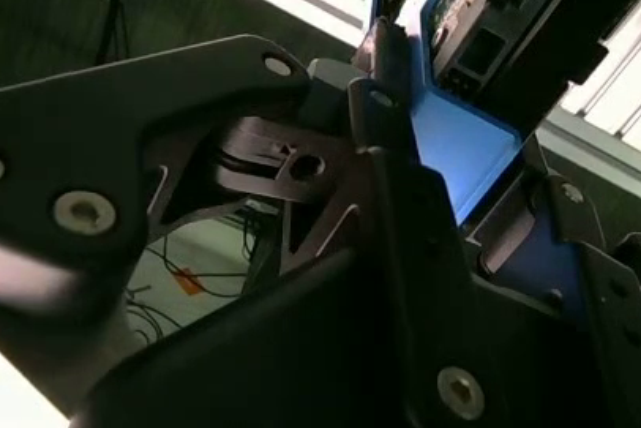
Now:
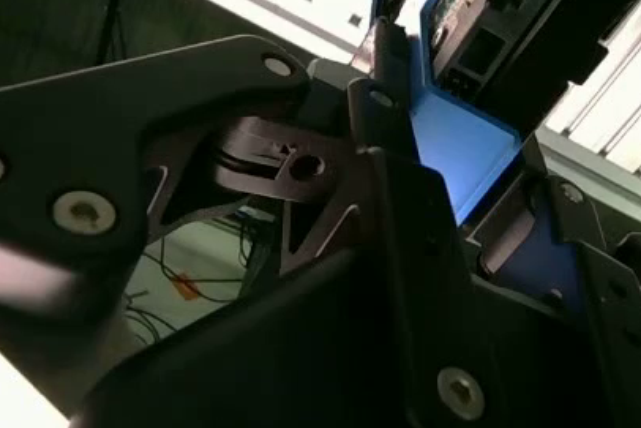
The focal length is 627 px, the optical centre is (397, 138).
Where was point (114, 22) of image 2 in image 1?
[117, 14]
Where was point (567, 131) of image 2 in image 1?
[582, 113]
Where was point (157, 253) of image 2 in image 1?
[159, 248]
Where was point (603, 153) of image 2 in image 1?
[619, 135]
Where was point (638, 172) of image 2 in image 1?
out of view
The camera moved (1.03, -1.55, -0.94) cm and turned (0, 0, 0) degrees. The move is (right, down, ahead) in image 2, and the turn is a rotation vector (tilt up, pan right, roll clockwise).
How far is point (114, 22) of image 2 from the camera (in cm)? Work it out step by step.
Match in image 1: (117, 14)
Lens distortion: small
Corrected for the turn = (117, 14) rotated by (0, 0, 0) degrees = (117, 14)
Parallax in y = 14 - 22 = -8 px, too small to triangulate
Depth ≈ 133.6 cm
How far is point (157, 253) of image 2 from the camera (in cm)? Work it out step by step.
Match in image 1: (159, 248)
Lens distortion: small
Corrected for the turn = (159, 248) rotated by (0, 0, 0) degrees = (159, 248)
Parallax in y = 248 - 253 = -5 px, too small to triangulate
Depth ≈ 147.8 cm
